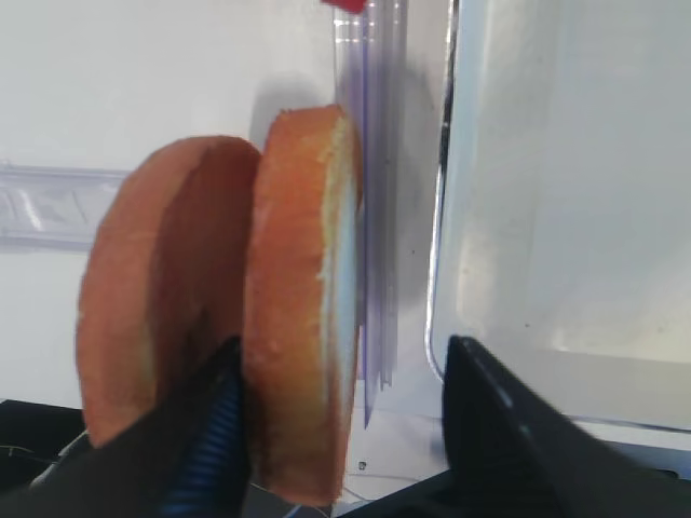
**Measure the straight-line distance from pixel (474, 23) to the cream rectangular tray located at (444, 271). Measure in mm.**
84 millimetres

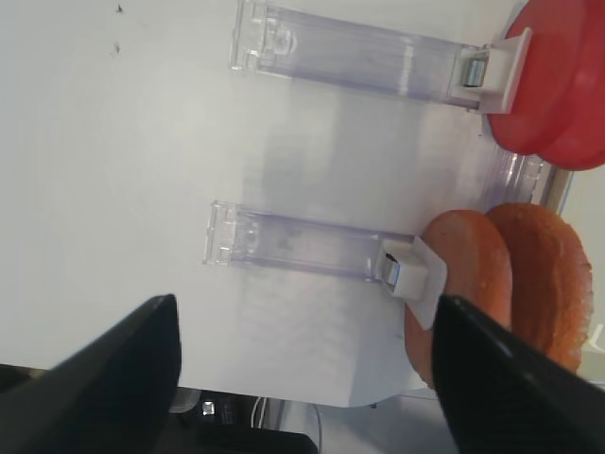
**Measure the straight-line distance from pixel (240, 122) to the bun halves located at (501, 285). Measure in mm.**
163 millimetres

